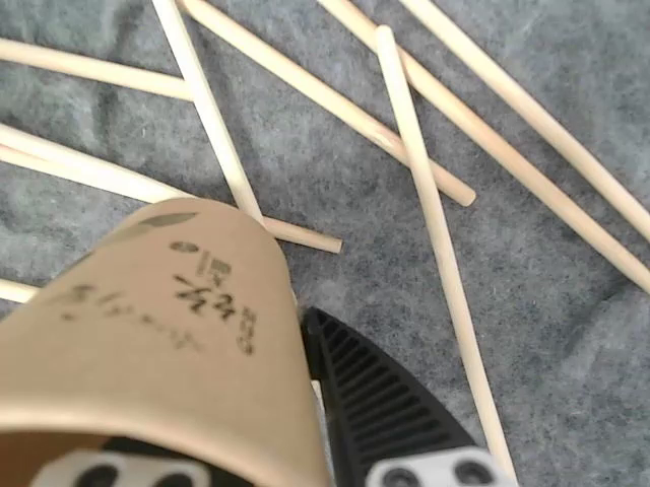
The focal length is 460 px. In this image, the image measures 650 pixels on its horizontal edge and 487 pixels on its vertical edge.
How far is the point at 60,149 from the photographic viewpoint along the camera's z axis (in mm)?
144

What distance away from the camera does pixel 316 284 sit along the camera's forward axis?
0.479 feet

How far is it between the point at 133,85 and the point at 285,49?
4.8cm

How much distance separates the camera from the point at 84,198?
0.146 metres

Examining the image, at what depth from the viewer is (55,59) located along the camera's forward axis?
0.464 ft

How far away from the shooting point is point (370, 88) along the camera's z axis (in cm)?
13.9

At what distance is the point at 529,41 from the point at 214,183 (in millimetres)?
104

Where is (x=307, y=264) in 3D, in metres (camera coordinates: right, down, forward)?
(-0.009, 0.006, 0.146)

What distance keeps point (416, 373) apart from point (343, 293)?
0.117ft

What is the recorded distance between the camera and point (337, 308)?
0.484 feet

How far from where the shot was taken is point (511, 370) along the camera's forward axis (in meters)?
0.148

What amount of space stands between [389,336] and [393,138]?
0.063 m

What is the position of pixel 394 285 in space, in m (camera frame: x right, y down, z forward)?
(0.019, 0.013, 0.146)

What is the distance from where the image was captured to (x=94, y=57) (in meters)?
0.144

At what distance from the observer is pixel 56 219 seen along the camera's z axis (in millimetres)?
147

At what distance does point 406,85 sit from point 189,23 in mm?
69

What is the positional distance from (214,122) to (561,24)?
0.107 m

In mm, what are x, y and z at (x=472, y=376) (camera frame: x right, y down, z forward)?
(44, 42, 145)
